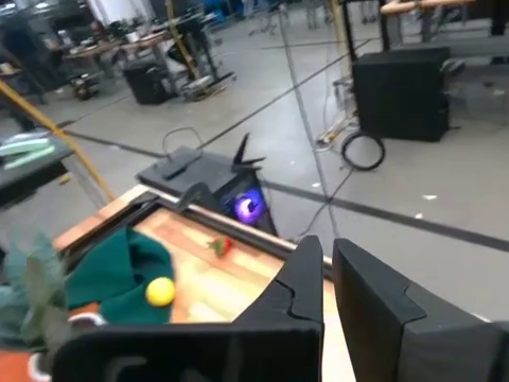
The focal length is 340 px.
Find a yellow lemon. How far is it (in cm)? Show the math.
Pixel: (160, 287)
Edges: (160, 277), (160, 306)
Apparent size = 306 − 277 = 29 px
Real size ≈ 4.5 cm
Distance from the camera = focal length × real size ÷ apparent size = 340 × 4.5 ÷ 29 = 52.8 cm
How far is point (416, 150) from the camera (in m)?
2.434
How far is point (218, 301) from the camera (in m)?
0.549
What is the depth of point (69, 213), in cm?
289.5
